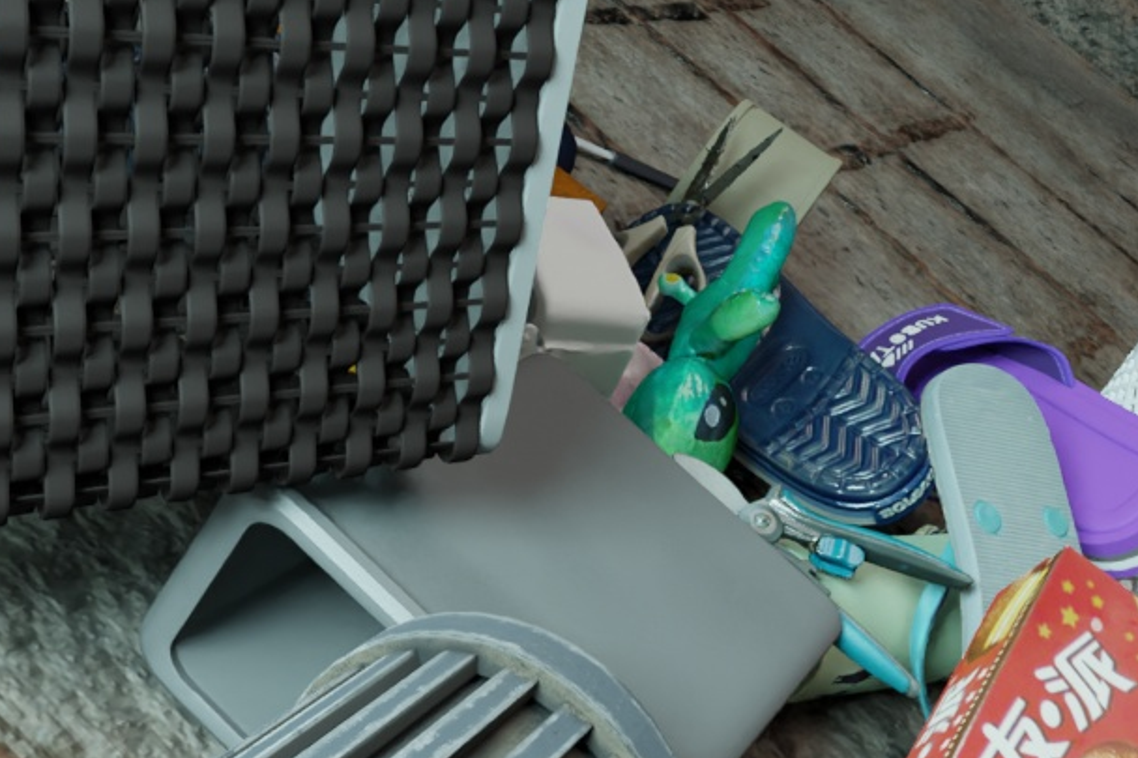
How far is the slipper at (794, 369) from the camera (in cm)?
96.0
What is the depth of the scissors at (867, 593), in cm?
75.1
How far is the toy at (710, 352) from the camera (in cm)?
84.0
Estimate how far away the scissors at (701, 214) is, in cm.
96.4
